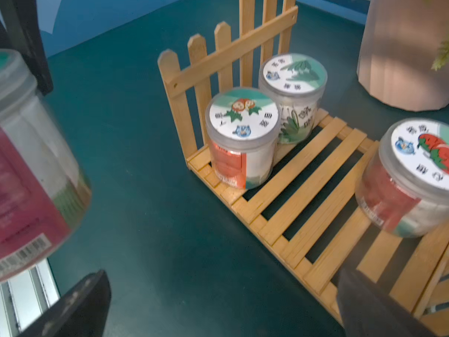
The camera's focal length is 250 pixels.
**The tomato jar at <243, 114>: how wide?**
7.3 centimetres.

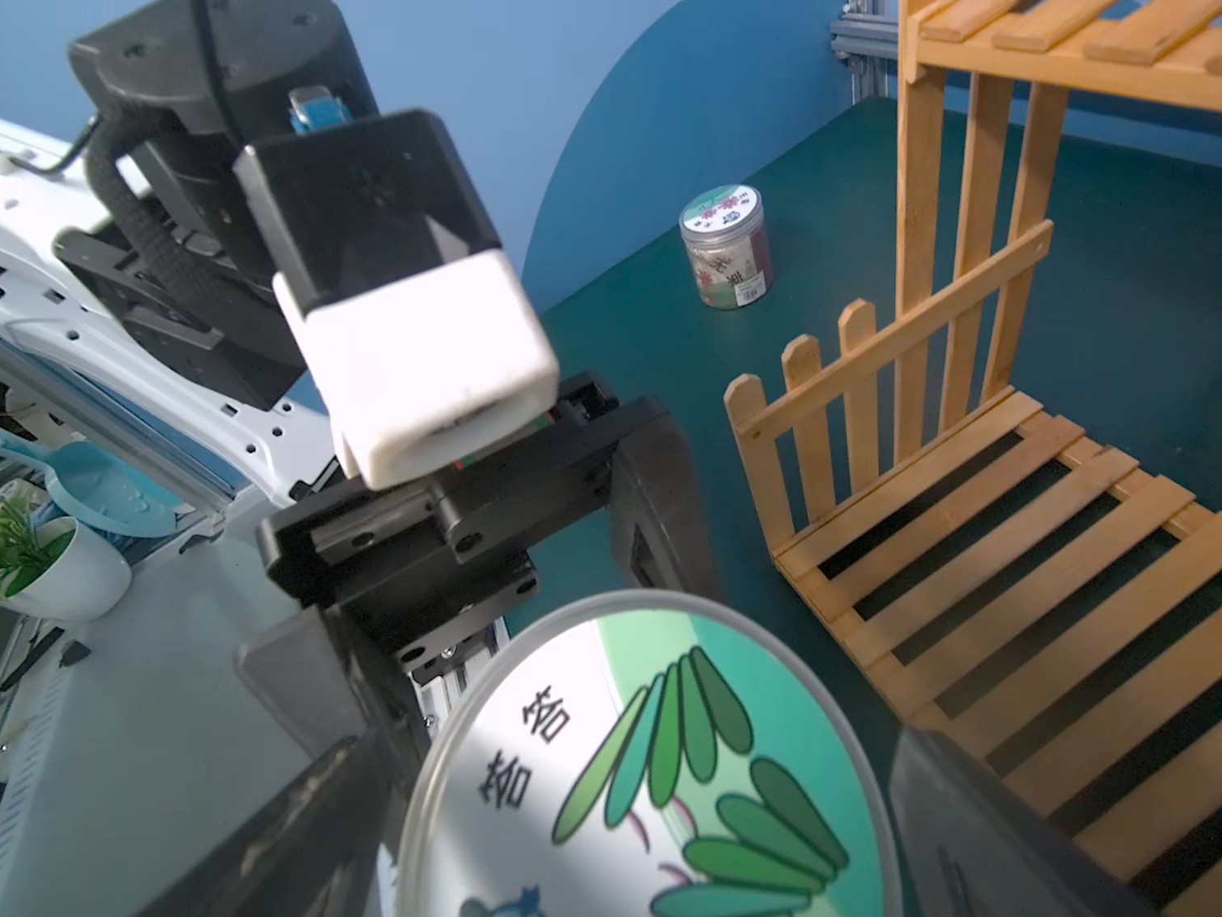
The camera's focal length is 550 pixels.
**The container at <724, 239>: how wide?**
7.7 centimetres.

